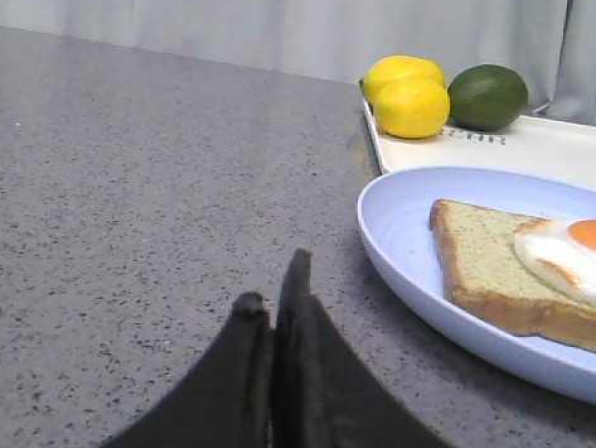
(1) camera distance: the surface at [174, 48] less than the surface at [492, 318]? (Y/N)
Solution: N
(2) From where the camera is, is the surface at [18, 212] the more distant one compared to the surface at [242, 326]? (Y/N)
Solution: Y
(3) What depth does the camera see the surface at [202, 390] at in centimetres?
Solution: 8.3 cm
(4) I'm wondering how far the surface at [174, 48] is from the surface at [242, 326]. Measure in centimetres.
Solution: 71.1 cm
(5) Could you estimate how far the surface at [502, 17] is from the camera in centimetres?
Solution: 74.5 cm
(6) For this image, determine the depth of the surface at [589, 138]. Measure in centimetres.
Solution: 68.2 cm
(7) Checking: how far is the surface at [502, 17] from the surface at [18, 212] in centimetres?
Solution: 62.2 cm
